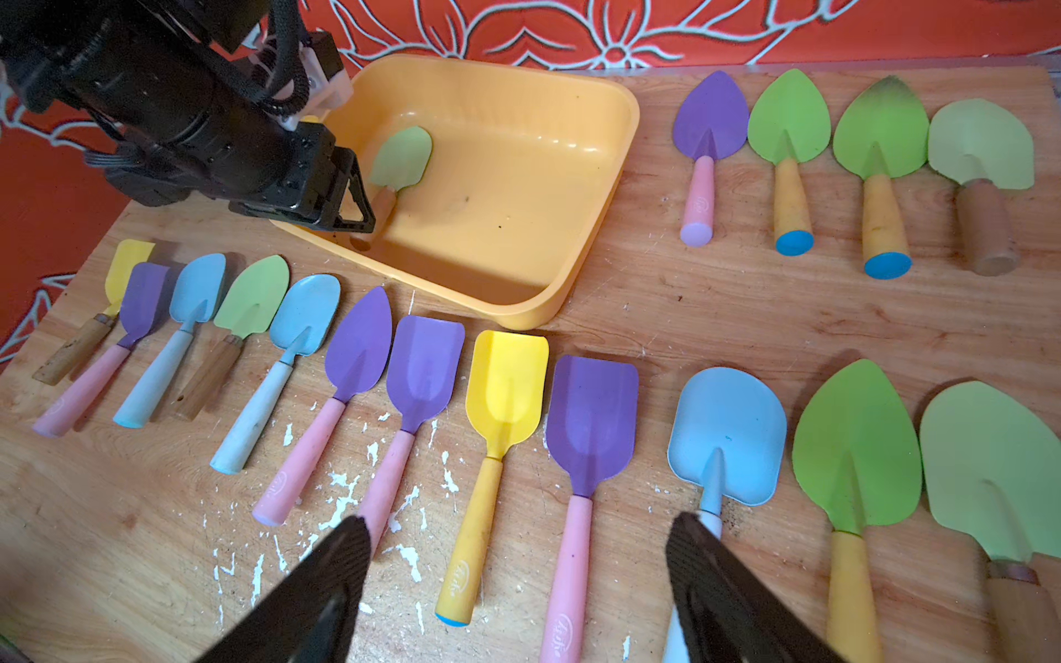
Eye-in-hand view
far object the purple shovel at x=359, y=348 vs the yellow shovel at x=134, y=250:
The yellow shovel.
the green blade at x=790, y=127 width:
83 mm.
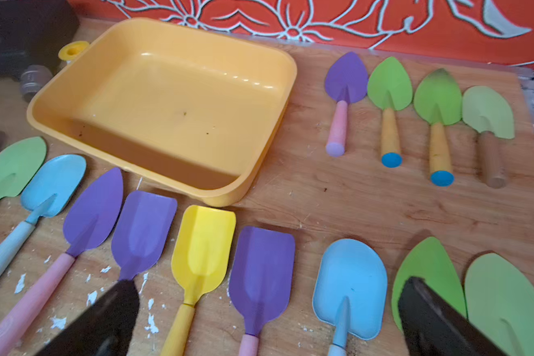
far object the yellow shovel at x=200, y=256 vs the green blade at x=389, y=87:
The green blade.
